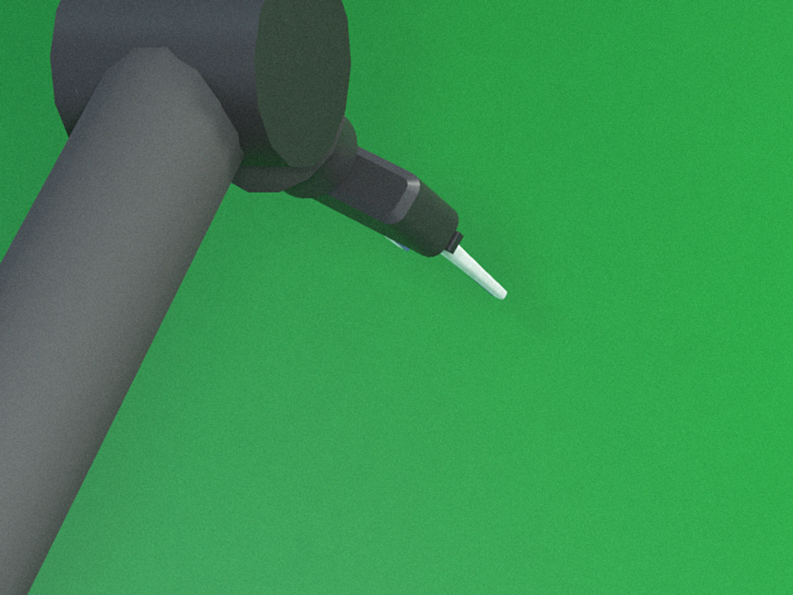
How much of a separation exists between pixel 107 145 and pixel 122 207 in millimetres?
32

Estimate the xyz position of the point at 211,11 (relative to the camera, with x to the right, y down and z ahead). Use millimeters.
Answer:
(-74, -115, 1247)

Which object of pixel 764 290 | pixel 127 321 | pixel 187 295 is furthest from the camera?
pixel 187 295

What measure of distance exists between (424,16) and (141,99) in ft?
2.583

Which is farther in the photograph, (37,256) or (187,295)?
(187,295)

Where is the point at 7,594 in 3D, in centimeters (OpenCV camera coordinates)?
(-13.9, 10.6, 110.9)

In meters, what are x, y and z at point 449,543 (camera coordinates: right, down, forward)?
(0.030, 0.138, 1.745)

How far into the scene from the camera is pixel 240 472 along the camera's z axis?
1.825 metres

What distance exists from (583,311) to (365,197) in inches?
18.16

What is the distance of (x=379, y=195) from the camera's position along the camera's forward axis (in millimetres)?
1371

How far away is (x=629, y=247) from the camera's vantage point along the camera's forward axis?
72.17 inches

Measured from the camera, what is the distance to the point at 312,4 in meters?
1.279

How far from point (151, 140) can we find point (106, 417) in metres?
0.119

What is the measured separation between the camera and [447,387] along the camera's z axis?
1813 millimetres

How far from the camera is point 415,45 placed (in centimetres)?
199.2

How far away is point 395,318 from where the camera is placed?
185.8 centimetres

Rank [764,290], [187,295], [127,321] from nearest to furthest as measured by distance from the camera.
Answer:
[127,321] → [764,290] → [187,295]

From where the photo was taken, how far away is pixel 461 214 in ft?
6.207

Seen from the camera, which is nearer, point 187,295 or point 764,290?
point 764,290

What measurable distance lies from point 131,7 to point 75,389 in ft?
0.617

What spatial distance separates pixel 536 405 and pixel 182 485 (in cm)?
21.8

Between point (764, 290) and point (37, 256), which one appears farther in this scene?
point (764, 290)

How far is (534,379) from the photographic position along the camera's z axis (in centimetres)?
179.6
